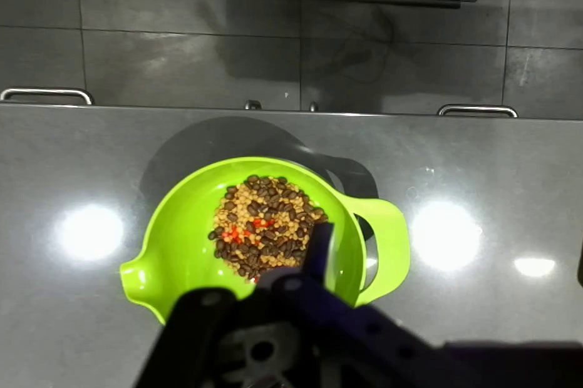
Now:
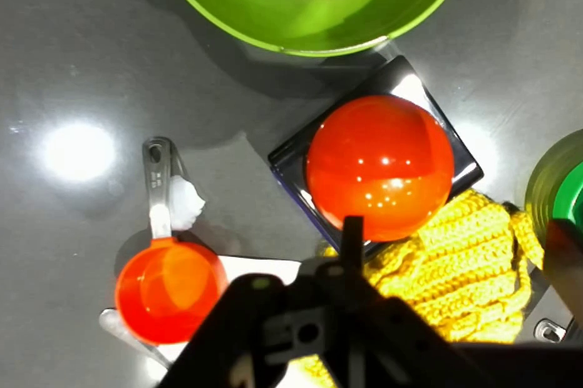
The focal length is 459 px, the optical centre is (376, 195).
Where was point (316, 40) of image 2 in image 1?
hidden
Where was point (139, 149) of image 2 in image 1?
hidden
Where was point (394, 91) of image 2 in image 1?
hidden
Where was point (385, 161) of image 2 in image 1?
out of view
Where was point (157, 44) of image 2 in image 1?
hidden
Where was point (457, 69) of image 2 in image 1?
hidden
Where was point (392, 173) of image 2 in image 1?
out of view
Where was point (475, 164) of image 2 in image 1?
out of view
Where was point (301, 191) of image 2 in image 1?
out of view
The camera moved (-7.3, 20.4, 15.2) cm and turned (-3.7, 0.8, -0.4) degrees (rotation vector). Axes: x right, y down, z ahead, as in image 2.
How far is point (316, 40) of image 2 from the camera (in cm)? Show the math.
Match in image 1: hidden, so can't triangulate
Depth: about 29.5 cm
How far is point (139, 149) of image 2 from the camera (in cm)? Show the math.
Match in image 1: hidden, so can't triangulate
Depth: about 35.1 cm
